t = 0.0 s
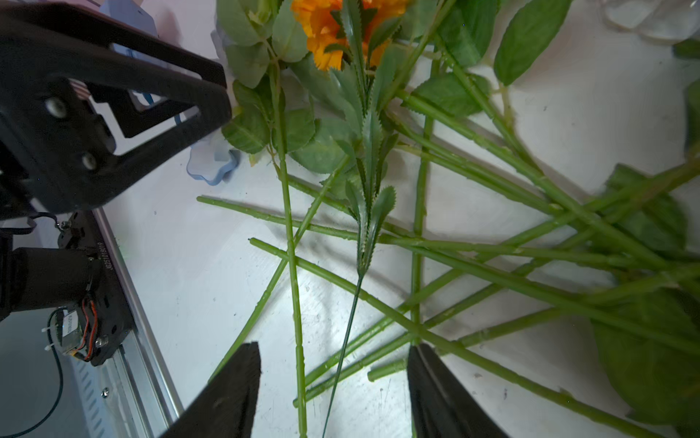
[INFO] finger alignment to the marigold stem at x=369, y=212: Right 18mm, up 24mm
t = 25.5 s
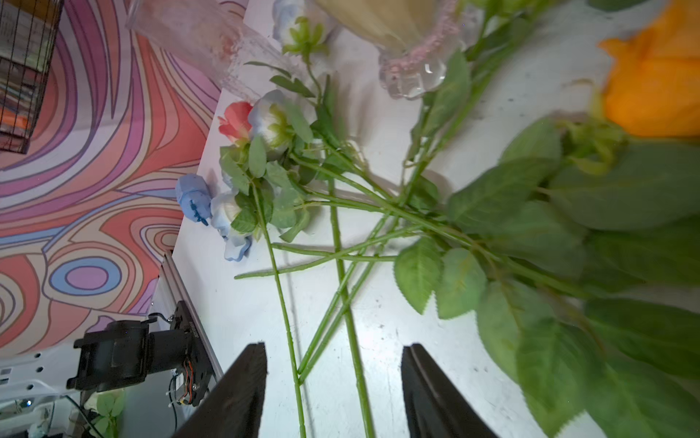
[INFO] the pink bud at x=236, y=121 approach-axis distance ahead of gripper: 297mm
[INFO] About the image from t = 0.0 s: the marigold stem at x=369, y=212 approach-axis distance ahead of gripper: 72mm
